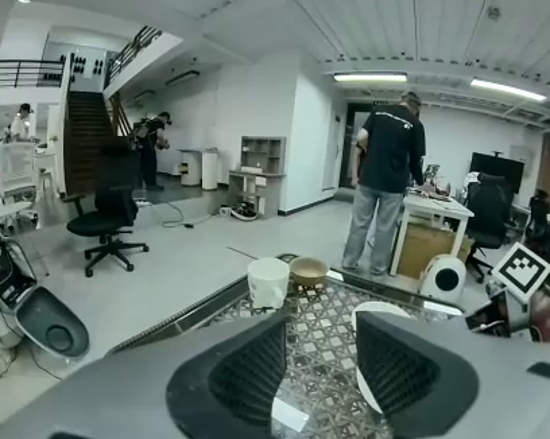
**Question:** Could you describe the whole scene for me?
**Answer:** This is a wide-angle view of a bright, white-walled workspace with office chairs, desks, a small grey shelf unit and a dark staircase on the left. A person in a dark T-shirt and jeans stands with their back to the camera at a white table, and other people are further back on the left. In the foreground, a white container and a brown bowl sit on a patterned surface in front of the gripper.

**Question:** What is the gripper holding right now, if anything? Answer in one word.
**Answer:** Nothing

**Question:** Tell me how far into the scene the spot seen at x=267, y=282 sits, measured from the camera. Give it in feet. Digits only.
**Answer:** 1.5

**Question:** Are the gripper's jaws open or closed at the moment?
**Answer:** The gripper is open, with a clear gap between its two dark jaws.

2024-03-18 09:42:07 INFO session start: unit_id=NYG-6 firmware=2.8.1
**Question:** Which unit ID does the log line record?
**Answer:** The log line records the unit ID as NYG-6.

